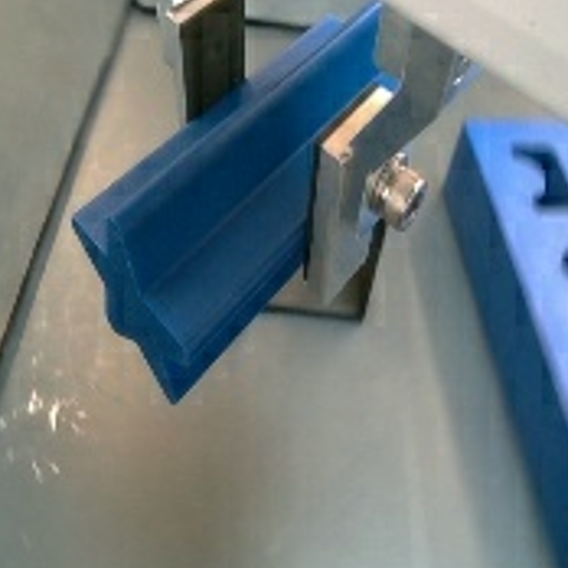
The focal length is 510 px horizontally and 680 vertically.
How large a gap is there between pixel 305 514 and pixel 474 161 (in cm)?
21.4

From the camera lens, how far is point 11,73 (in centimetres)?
36.4

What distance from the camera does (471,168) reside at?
1.195ft

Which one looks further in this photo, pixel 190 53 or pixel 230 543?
pixel 230 543

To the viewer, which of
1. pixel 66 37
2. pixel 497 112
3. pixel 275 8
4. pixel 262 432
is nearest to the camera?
pixel 262 432

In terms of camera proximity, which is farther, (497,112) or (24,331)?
(497,112)

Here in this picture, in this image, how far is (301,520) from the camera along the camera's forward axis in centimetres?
27.0

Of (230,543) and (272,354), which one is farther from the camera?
(272,354)

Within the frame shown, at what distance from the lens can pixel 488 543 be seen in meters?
0.274

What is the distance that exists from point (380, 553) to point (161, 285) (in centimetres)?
19.0

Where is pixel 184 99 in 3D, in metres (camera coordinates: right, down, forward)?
(-0.030, -0.041, 0.151)

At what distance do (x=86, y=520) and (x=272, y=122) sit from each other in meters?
0.197

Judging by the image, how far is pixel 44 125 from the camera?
0.374 m

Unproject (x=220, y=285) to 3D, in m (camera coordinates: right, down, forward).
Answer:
(-0.016, 0.000, 0.130)

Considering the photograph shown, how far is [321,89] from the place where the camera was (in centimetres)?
16.0

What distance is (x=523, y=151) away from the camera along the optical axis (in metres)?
0.370

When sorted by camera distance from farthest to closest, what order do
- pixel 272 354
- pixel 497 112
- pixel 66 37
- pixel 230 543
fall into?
pixel 497 112
pixel 66 37
pixel 272 354
pixel 230 543

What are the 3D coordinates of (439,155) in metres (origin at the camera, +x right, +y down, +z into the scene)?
(0.128, -0.080, 0.436)

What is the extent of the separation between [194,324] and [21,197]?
27.2 centimetres

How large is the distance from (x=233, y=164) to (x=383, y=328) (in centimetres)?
22.0

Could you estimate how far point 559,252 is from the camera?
12.47 inches

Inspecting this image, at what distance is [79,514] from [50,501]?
0.058 feet

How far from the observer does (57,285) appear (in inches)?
13.12
